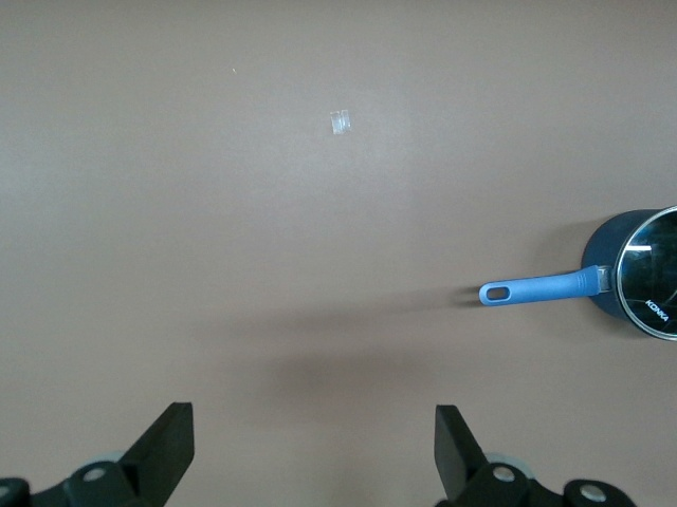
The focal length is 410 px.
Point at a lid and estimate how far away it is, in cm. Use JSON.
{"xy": [647, 266], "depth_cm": 49.3}
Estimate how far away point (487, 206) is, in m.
0.574
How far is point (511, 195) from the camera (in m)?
0.572
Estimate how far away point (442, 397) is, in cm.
60.0
